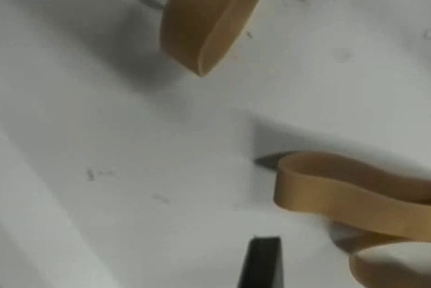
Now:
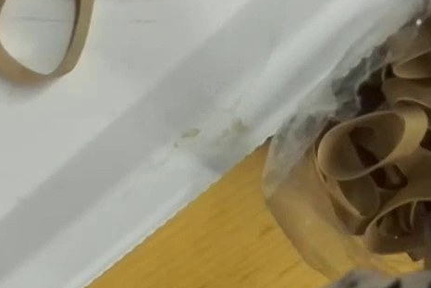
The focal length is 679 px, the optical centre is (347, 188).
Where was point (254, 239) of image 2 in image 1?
out of view
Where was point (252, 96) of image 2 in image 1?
out of view
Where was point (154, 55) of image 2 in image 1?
out of view
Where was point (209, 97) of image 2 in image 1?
out of view
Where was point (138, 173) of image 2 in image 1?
out of view
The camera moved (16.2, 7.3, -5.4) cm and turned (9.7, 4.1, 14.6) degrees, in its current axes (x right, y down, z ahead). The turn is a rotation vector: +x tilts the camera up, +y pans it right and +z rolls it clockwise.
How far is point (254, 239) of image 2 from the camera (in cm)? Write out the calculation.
In image 1: out of view, so can't triangulate
Estimated depth ≈ 46.1 cm
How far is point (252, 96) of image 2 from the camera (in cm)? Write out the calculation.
In image 1: out of view, so can't triangulate
Estimated depth ≈ 26.3 cm
